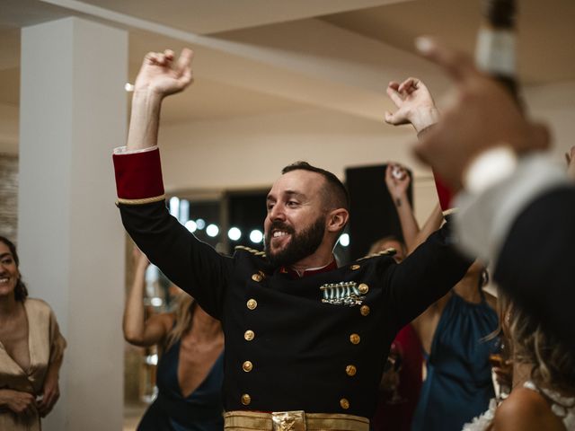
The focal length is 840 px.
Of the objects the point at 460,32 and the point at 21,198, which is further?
the point at 460,32

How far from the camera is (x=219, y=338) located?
3.96m

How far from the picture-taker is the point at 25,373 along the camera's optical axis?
11.2 ft

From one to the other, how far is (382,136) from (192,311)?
4.30m

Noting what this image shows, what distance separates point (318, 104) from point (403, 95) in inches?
176

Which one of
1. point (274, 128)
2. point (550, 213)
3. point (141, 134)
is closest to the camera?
point (550, 213)

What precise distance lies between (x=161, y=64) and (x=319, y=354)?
2.61ft

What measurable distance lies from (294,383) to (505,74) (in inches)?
50.7

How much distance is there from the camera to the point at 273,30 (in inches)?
199

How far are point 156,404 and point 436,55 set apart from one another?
3.20m

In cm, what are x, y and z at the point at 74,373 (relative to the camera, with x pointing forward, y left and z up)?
(384, 97, -72)

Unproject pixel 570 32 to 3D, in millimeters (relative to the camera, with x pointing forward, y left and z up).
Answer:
(5742, -1928, 1248)

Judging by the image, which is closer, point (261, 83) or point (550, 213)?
point (550, 213)

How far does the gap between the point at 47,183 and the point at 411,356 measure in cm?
195

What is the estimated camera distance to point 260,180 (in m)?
8.45

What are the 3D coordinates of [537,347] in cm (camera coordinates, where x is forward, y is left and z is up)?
(154, -46, -24)

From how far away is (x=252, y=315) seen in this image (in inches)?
84.7

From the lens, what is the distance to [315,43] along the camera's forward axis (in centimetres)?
539

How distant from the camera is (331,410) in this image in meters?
2.05

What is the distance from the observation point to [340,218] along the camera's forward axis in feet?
7.90

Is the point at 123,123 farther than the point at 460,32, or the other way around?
the point at 460,32

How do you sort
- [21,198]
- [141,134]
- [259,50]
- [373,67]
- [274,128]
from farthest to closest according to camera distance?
1. [274,128]
2. [373,67]
3. [259,50]
4. [21,198]
5. [141,134]

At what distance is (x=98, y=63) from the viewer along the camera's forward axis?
4082 millimetres
